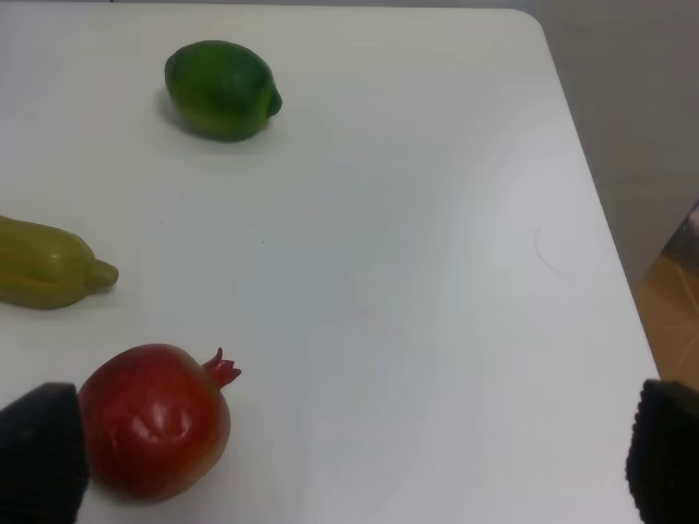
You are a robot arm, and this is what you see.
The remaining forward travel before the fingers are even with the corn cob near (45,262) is 28.6 centimeters.
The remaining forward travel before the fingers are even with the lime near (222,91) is 40.2 centimeters.
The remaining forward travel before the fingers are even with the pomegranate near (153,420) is 15.9 centimeters.
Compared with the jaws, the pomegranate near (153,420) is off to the left.
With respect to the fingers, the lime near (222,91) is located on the left.
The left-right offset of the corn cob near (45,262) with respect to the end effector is 18.2 centimeters to the left.
